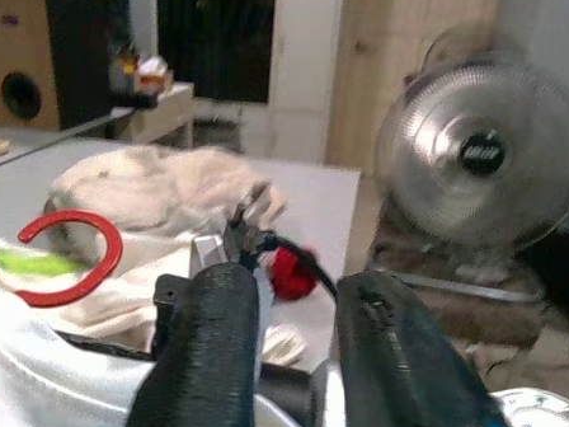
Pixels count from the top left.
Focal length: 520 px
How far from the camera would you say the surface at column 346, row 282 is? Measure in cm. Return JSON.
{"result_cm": 9.1}

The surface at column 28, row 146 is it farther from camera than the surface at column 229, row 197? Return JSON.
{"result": true}

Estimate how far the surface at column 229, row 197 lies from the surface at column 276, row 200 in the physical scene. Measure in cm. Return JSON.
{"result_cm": 8.1}

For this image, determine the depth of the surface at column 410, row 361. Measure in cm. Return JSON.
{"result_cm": 6.7}

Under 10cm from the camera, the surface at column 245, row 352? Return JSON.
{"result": true}

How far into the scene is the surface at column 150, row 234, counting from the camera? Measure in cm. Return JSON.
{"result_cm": 55.3}

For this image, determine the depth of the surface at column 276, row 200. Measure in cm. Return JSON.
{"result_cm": 70.3}

